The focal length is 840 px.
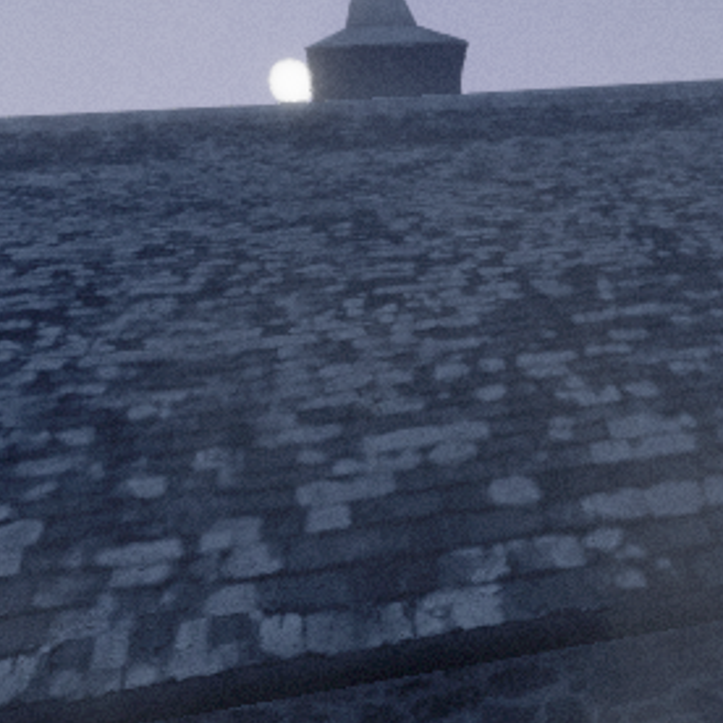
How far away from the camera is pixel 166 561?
550 cm

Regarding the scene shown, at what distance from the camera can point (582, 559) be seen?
16.6 feet

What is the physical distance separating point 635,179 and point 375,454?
5.66 metres

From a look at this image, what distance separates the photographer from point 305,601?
5084 mm

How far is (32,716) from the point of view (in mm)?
4720

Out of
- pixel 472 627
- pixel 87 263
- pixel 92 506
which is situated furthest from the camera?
pixel 87 263

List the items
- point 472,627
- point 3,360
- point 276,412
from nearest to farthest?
1. point 472,627
2. point 276,412
3. point 3,360

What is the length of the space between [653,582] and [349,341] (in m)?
3.51

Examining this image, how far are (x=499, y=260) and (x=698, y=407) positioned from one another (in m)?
2.92

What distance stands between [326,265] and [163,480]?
3.22 m

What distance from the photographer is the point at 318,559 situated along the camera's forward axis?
534 centimetres

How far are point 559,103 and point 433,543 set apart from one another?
8.54 meters

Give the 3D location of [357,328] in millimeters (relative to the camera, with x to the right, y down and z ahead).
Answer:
(24, -283, 7567)

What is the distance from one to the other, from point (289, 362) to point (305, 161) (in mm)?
4691

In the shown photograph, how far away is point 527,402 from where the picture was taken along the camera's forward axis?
6.38m

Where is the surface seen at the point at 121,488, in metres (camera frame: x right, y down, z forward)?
(-1.56, 0.87, 6.13)

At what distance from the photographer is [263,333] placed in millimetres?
7668

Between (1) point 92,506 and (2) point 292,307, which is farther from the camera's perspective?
(2) point 292,307

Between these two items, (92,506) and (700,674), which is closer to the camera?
(700,674)

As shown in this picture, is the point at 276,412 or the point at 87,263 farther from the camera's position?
the point at 87,263

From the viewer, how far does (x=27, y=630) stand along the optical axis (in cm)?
520

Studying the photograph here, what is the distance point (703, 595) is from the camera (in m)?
4.68

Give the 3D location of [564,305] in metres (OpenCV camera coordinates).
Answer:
(1.90, -0.52, 7.52)
